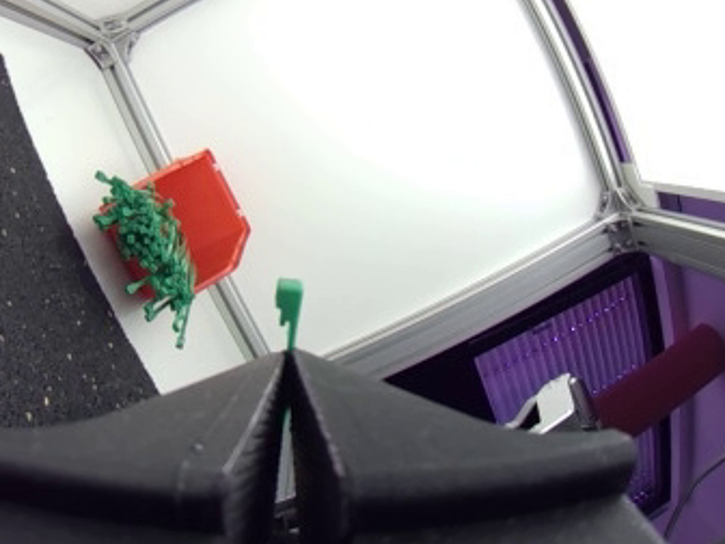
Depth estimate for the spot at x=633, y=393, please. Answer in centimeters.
230.5 cm or so.

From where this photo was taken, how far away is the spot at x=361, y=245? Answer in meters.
Depth: 0.863 m.

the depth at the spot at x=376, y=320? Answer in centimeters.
Close to 89.8 cm.

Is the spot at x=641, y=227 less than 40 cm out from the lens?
no

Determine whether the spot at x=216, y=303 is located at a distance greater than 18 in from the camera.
yes

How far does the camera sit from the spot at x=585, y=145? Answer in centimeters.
Around 86.1 cm.

